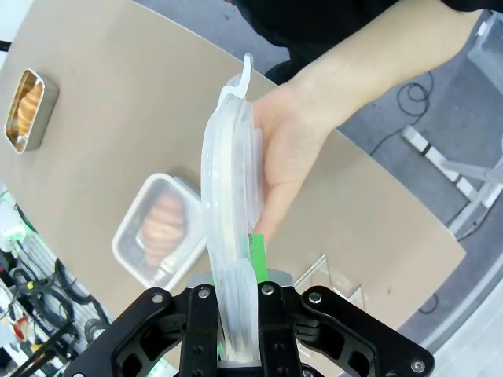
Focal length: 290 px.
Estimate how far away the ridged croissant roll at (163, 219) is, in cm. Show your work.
Real span ≈ 12.1 cm
Edge pixels: (163, 193), (163, 259)
Span in pixels = 259 - 193 = 66 px
Distance = focal length · real span / span in pixels = 290 · 12.1 / 66 = 53.2 cm
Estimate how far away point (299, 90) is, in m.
0.220
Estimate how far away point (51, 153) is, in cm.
58.8
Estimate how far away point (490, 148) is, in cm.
106.1
